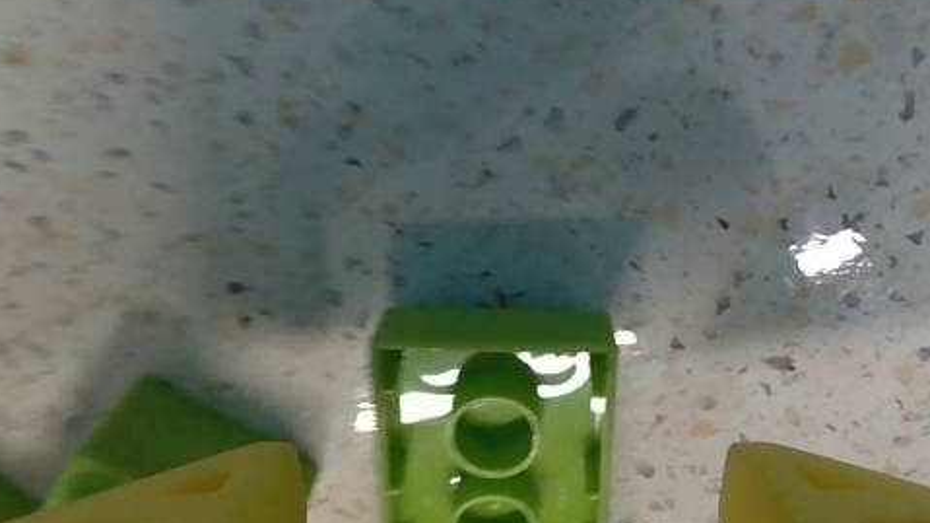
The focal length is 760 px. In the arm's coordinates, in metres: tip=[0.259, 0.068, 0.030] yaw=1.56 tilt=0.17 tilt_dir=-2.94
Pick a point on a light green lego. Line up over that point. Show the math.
Light green lego: at (494, 399)
Where the gripper would land: (513, 435)
Error right in the picture ≈ -0.003 m
Error up in the picture ≈ 0.006 m
Picture right, in the arm's axes = (cos(yaw), sin(yaw)) = (cos(1.56), sin(1.56)) = (0.011, 1.000)
Picture up, in the arm's axes = (-sin(yaw), cos(yaw)) = (-1.000, 0.011)
Move = error right × picture right + error up × picture up = -0.003 × (0.011, 1.000) + 0.006 × (-1.000, 0.011) = (-0.006, -0.003) m
New position = tip + move = (0.259, 0.068) + (-0.006, -0.003) = (0.253, 0.065) m
Length of the move = √((-0.006)² + (-0.003)²) = 0.007 m
Lined up before the move (within 0.02 m)? 0.007 < 0.02, so yes
